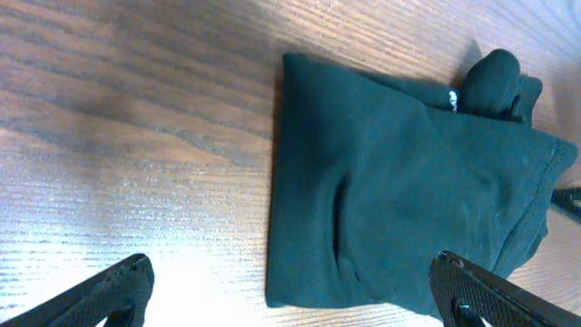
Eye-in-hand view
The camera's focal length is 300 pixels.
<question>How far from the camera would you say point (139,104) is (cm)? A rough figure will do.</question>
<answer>16 centimetres.</answer>
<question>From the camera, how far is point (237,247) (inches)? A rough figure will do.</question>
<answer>7 inches.</answer>
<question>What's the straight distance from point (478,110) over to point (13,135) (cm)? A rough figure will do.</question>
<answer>33 centimetres.</answer>
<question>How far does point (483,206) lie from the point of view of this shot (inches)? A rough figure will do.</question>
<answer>9 inches.</answer>
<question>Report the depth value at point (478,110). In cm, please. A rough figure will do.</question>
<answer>27 centimetres.</answer>
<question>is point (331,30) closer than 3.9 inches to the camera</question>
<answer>Nope.</answer>
